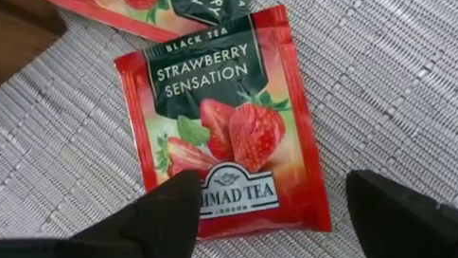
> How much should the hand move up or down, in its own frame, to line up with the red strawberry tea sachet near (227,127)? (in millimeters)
up by 16 millimeters
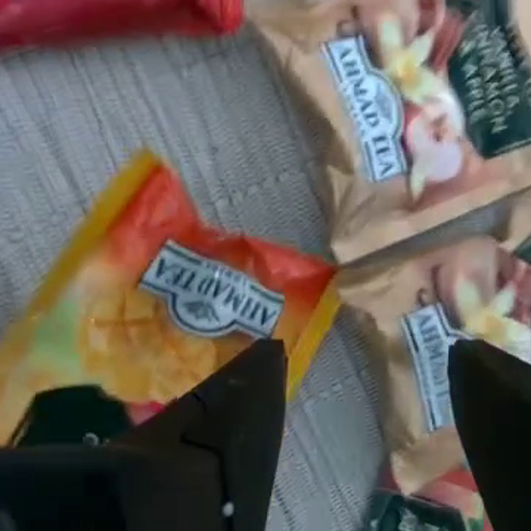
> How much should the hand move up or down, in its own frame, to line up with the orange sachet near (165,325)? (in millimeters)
up by 6 millimeters
